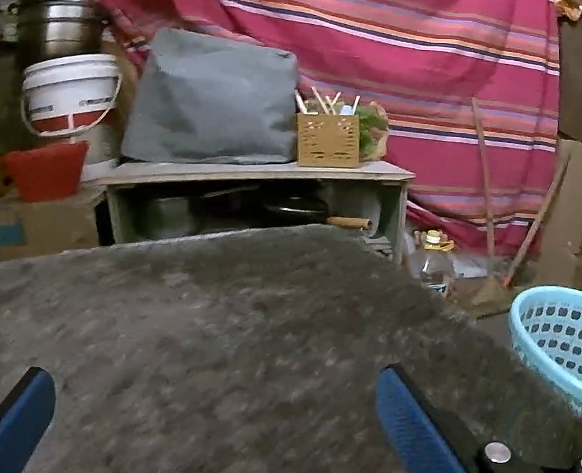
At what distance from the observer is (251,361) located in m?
0.32

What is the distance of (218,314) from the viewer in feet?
1.31

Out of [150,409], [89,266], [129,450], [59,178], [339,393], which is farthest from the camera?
[59,178]

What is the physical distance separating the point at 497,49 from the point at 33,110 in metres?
1.68

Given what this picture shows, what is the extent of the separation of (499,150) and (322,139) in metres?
0.93

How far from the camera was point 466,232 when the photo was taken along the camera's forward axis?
149.4cm

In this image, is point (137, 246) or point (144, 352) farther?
point (137, 246)

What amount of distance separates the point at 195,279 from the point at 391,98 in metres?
1.09

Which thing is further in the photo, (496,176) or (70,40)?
(496,176)

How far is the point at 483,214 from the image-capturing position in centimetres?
147.5

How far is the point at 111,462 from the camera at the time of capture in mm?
205

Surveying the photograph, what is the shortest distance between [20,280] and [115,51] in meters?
0.99

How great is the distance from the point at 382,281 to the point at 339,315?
99mm

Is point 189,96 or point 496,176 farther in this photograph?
point 496,176

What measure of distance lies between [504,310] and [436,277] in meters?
0.42

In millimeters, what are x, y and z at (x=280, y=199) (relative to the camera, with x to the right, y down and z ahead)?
(-26, -99, 1040)

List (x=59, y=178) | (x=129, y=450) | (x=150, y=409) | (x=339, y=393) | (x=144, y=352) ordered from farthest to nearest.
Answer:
1. (x=59, y=178)
2. (x=144, y=352)
3. (x=339, y=393)
4. (x=150, y=409)
5. (x=129, y=450)

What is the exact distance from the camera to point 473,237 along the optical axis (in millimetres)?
1503

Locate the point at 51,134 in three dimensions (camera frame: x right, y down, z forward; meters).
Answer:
(-0.654, -0.302, 0.926)

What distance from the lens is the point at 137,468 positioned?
0.20m

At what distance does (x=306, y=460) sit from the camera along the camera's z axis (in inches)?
8.77

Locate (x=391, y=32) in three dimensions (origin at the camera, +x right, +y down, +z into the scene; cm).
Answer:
(38.0, -70.6, 121.7)

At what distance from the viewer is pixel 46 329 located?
0.34 metres
